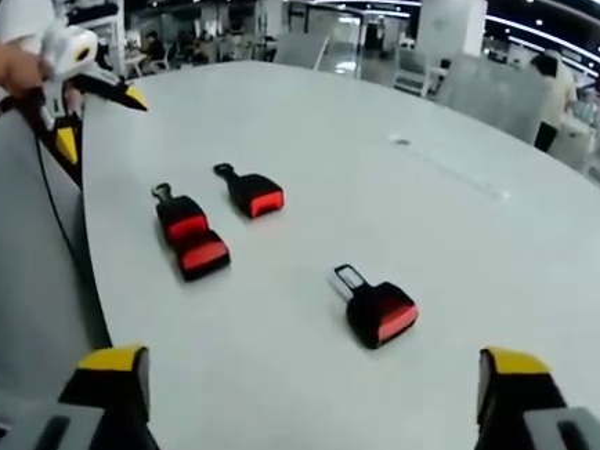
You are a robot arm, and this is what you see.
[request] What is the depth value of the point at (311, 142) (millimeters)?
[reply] Around 560mm
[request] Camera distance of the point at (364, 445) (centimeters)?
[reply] Around 15.7cm
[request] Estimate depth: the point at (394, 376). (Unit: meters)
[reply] Around 0.202m
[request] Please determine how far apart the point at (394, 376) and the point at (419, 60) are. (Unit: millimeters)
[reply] Around 3395mm
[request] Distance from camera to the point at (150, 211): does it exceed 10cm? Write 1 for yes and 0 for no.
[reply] 1
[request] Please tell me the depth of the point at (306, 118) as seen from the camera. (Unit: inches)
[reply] Around 27.4in
